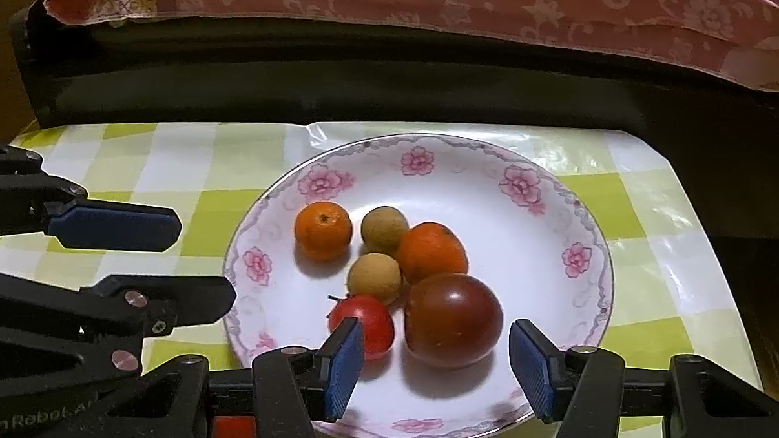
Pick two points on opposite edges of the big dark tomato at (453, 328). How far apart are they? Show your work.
Physical span ~ 3.9 cm
Edge pixels: (453, 272), (453, 369)
Apparent span = 369 - 272 = 97 px
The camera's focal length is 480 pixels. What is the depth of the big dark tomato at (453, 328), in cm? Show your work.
Depth = focal length * physical span / apparent span = 480 * 3.9 / 97 = 19.3 cm
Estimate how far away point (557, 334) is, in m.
0.20
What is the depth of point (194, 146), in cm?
30.6
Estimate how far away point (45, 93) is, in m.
0.30
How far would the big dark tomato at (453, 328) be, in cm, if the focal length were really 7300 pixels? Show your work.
Depth = focal length * physical span / apparent span = 7300 * 3.9 / 97 = 293.5 cm
